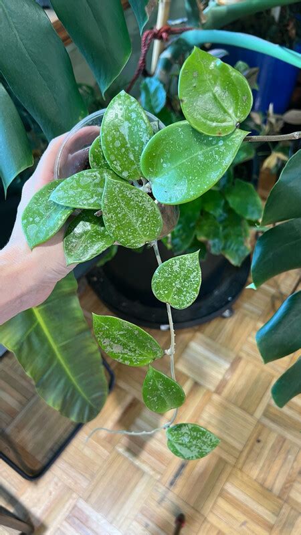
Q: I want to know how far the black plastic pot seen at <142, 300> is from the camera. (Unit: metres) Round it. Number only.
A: 1.23
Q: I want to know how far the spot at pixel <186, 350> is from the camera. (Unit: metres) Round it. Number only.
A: 1.21
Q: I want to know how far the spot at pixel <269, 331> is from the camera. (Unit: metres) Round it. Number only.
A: 0.68
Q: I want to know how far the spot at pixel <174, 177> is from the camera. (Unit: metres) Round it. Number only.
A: 0.53
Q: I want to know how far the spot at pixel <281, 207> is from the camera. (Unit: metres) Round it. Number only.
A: 0.63
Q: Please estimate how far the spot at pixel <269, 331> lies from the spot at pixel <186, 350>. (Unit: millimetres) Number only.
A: 550
